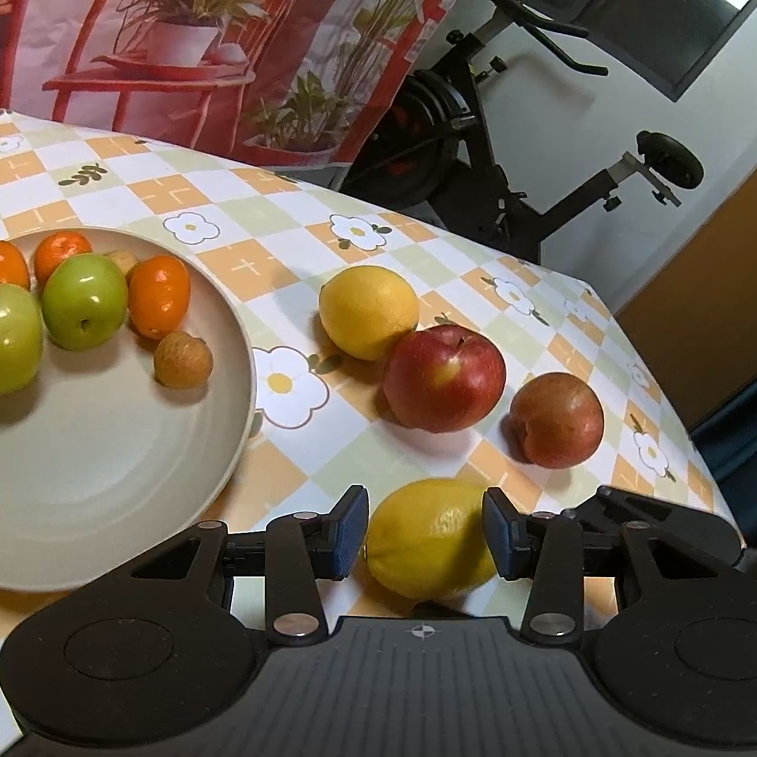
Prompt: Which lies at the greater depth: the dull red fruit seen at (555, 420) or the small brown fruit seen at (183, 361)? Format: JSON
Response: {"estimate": "dull red fruit"}

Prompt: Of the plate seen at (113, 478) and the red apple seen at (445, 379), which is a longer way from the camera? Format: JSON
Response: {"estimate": "red apple"}

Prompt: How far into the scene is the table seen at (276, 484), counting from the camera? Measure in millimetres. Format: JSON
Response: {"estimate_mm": 192}

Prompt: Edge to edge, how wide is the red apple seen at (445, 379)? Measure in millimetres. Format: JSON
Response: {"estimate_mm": 67}

